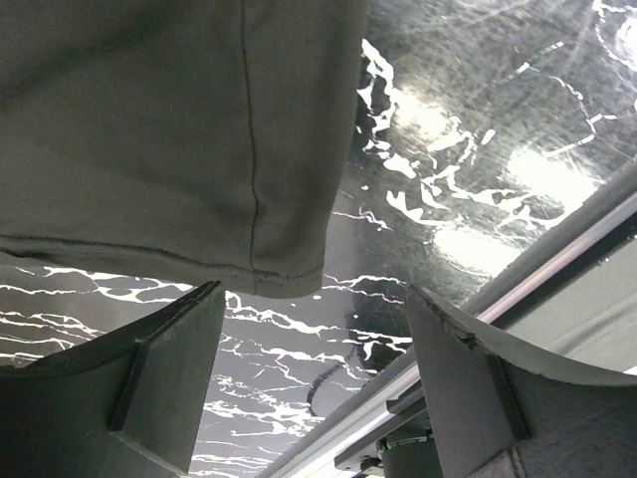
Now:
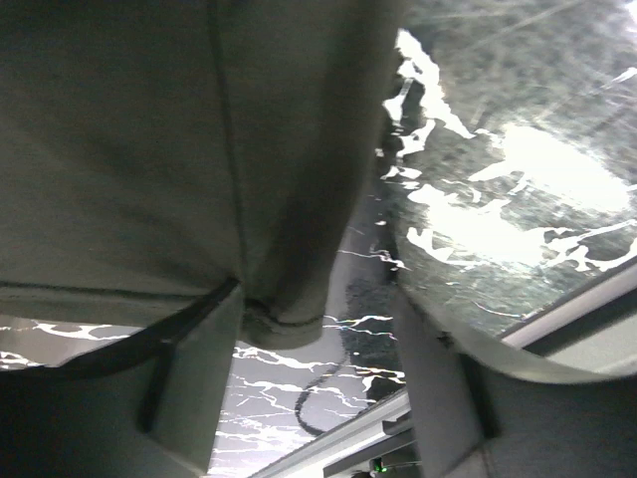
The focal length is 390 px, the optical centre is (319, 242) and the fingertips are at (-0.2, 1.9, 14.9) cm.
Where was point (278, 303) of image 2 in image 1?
[284, 262]
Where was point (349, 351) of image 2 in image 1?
[350, 313]
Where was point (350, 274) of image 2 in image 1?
[344, 234]
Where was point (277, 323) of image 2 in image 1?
[285, 278]
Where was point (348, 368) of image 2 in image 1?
[350, 333]
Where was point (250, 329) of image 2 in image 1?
[263, 287]
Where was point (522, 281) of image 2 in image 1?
[484, 240]
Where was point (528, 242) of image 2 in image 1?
[481, 203]
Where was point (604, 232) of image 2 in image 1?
[538, 193]
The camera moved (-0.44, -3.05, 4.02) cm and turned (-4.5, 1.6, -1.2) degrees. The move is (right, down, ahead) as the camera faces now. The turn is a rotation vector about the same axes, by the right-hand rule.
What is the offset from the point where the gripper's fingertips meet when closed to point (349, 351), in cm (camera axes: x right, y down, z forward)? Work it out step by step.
In image 1: (350, 313)
Lens distortion: small
Without the rotation = (350, 313) rotated by (4.5, -1.6, 1.2) degrees = (338, 282)
Disparity in y = 282 - 351 = -69 px
Pixels from centre = 282 - 242 = 40 px
Depth = (focal length * move down - pixels from centre * move ahead) / disparity = (390 * (-3.05) - 40 * 4.02) / (-69) = (-1189.5 - 160.8) / (-69) = -1350.3 / (-69) = 19.6 cm
Right of the camera = (x - centre x) * depth / focal length = (349 - 319) * 19.6 / 390 = 1.5 cm
Down from the camera = (y - centre y) * depth / focal length = (351 - 242) * 19.6 / 390 = 5.5 cm
Offset = (right, down, depth) - fingertips = (1.5, 5.5, 19.6) - (-0.2, 1.9, 14.9) = (1.7, 3.6, 4.7) cm
Would closing now pinch that exact spot? no
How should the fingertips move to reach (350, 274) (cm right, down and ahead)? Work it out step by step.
In image 1: (344, 234)
Lens distortion: small
Without the rotation = (344, 234) rotated by (4.5, -1.6, 1.2) degrees = (334, 204)
Disparity in y = 204 - 274 = -70 px
Pixels from centre = 204 - 242 = -38 px
Depth = (focal length * move down - pixels from centre * move ahead) / disparity = (390 * (-3.05) - (-38) * 4.02) / (-70) = (-1189.5 - (-152.76)) / (-70) = -1036.74 / (-70) = 14.8 cm
Right of the camera = (x - centre x) * depth / focal length = (350 - 319) * 14.8 / 390 = 1.2 cm
Down from the camera = (y - centre y) * depth / focal length = (274 - 242) * 14.8 / 390 = 1.2 cm
Offset = (right, down, depth) - fingertips = (1.2, 1.2, 14.8) - (-0.2, 1.9, 14.9) = (1.4, -0.7, -0.1) cm
Would closing now pinch that exact spot? maybe
